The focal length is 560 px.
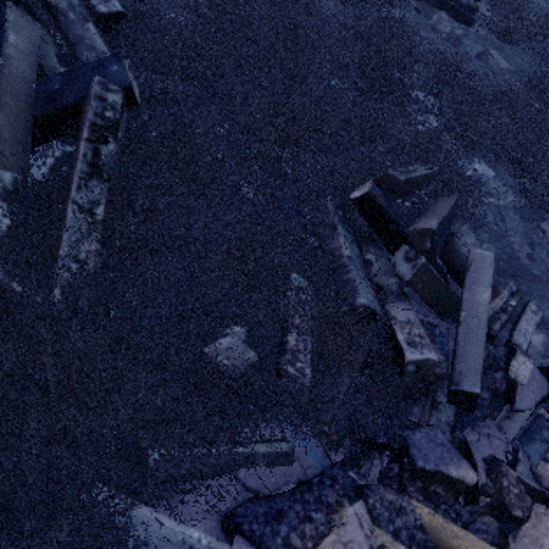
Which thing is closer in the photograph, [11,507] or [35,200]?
[11,507]

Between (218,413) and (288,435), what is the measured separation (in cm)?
42

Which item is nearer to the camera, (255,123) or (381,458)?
(381,458)

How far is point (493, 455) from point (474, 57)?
6417 millimetres

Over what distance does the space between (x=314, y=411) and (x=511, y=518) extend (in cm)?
130

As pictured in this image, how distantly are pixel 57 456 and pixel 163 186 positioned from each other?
5.40ft

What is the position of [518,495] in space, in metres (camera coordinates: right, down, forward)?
(1.41, 1.28, 2.95)

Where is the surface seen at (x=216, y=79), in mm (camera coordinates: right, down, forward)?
(-410, -1423, 4676)

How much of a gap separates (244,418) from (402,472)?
98 centimetres

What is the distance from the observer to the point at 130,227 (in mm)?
3174

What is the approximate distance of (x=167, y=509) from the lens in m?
2.37

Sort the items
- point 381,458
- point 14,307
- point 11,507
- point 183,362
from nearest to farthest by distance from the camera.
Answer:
point 11,507, point 14,307, point 183,362, point 381,458

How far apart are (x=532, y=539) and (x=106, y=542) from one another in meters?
2.05

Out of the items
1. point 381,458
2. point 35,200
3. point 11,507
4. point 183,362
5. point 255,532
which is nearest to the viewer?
point 11,507

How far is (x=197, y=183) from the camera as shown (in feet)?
12.1

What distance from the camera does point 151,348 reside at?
2.69m

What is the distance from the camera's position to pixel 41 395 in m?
2.42

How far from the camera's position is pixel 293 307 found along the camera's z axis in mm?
3033

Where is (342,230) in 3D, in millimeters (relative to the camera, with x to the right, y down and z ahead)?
(478, -267, 3890)

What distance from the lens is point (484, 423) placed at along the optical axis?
3.40m

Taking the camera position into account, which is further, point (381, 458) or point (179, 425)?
point (381, 458)

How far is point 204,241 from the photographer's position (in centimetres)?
338

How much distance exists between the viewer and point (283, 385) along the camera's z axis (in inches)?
109
